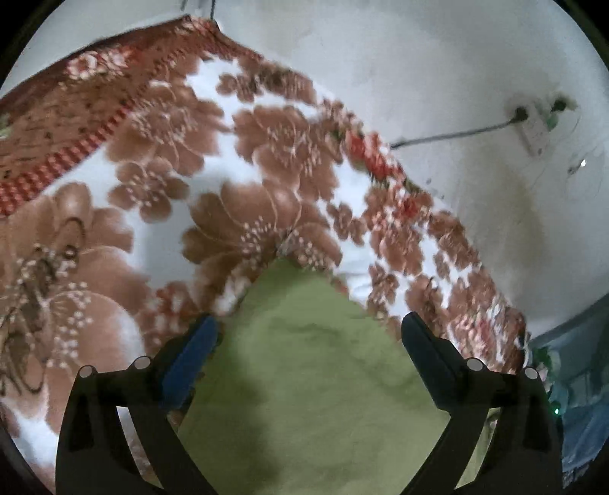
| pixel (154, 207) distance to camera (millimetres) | 187 |
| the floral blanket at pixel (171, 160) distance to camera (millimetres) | 217 |
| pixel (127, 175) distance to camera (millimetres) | 175 |
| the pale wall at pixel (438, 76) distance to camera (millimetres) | 361 |
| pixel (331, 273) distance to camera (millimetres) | 294 |
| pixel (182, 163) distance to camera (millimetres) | 225 |
